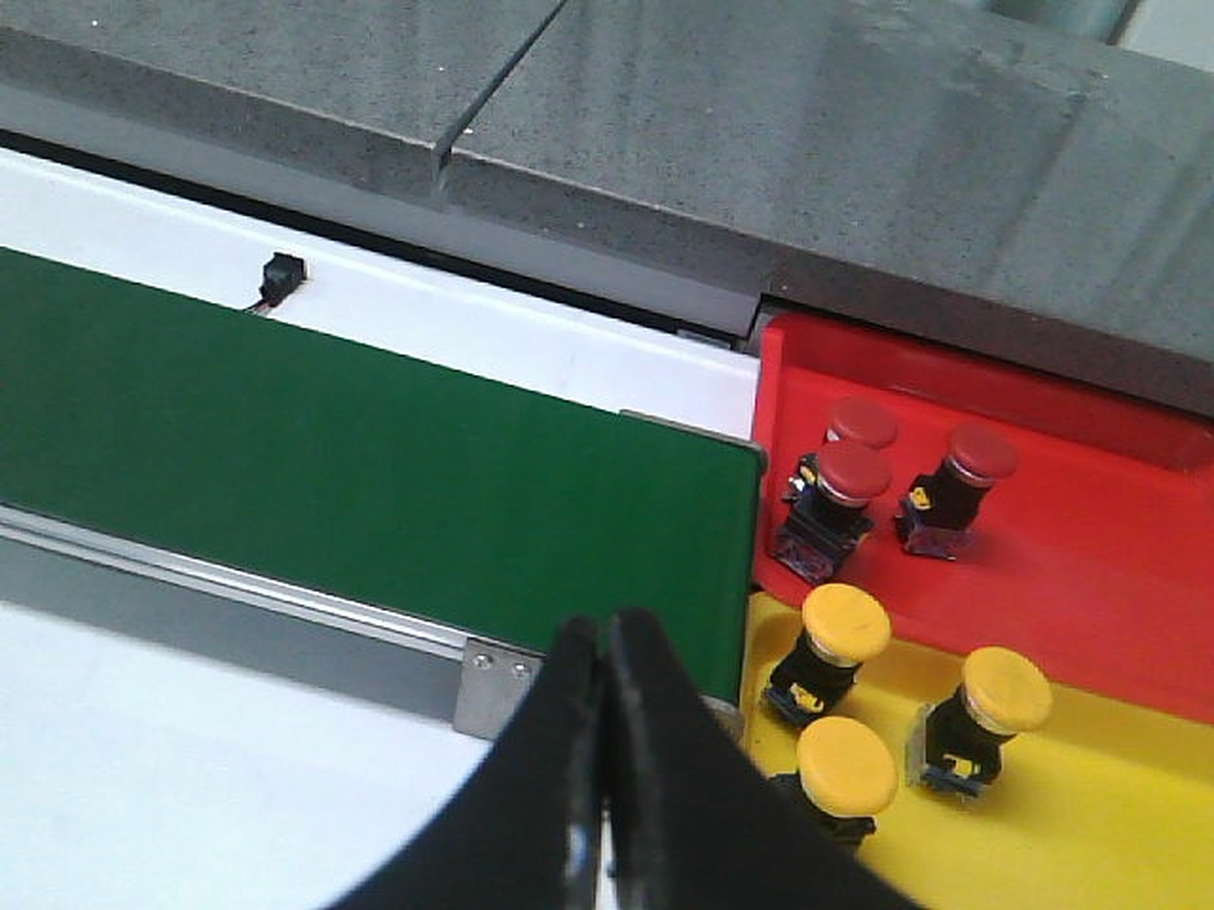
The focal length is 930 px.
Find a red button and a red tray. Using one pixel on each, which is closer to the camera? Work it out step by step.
Red button: pixel (854, 469), depth ≈ 46.3 cm
Red tray: pixel (1085, 573), depth ≈ 54.7 cm
Comparison: 46.3 < 54.7
Closer to the camera: red button
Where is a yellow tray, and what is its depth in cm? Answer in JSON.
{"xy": [1093, 816], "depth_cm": 43.2}
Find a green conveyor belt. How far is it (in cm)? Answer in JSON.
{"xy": [171, 421], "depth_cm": 41.8}
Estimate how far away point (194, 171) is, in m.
0.654
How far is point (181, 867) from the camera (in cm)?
35.2
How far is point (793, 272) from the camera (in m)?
0.590
